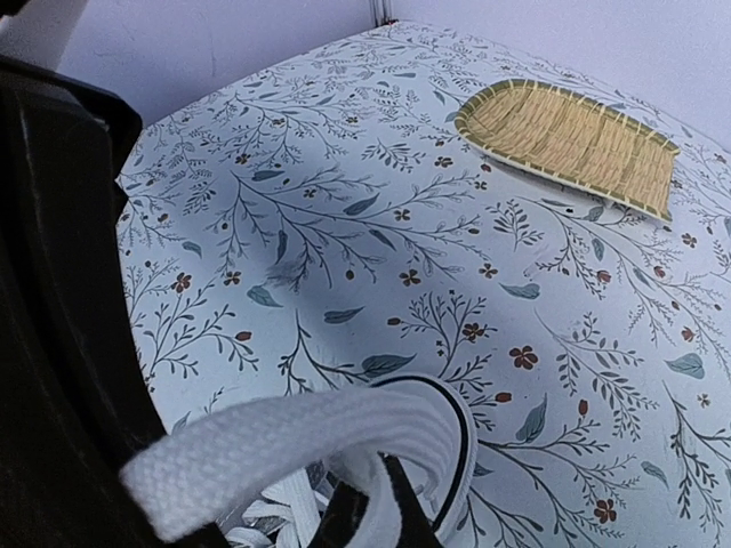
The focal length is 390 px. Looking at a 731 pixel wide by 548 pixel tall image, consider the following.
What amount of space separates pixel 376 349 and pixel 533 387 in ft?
0.319

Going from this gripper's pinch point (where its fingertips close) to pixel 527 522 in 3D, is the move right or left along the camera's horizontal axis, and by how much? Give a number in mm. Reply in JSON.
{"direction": "right", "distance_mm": 80}

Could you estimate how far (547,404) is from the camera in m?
0.197

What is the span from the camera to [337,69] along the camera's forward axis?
512 millimetres

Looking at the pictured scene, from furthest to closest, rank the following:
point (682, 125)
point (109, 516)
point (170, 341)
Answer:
point (682, 125) > point (170, 341) > point (109, 516)

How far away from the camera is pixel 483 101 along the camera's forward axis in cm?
35.2

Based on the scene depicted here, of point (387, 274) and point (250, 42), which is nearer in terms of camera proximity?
point (387, 274)

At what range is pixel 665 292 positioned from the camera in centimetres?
22.8

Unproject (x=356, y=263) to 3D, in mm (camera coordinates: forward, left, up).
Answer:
(278, 7, 6)

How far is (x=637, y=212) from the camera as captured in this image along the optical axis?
0.278m

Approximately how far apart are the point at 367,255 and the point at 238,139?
0.244 metres

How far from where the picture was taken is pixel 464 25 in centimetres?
57.1

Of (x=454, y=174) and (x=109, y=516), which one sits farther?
(x=454, y=174)

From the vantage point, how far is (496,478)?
176 millimetres

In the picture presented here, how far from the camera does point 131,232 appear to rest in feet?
1.105

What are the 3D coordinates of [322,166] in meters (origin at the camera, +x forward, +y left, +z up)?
(0.358, 0.042, 0.100)

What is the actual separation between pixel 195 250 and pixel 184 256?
0.011 meters

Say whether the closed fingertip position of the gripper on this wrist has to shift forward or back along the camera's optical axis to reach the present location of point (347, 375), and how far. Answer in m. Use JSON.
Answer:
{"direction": "forward", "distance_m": 0.132}

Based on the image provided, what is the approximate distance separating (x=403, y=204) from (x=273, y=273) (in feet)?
0.382

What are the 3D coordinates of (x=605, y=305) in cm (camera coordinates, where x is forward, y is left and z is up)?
(23.0, -16.2, -2.3)

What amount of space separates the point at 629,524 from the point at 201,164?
479mm

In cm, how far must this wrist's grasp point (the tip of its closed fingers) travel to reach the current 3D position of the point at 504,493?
12.1

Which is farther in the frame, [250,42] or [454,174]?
[250,42]

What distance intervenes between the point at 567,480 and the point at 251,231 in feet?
0.944

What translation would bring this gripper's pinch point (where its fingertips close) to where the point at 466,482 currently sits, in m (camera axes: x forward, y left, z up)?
(0.076, -0.048, -0.052)

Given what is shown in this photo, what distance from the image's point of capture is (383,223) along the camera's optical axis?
0.985ft

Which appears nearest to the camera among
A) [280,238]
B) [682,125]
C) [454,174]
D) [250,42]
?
[280,238]
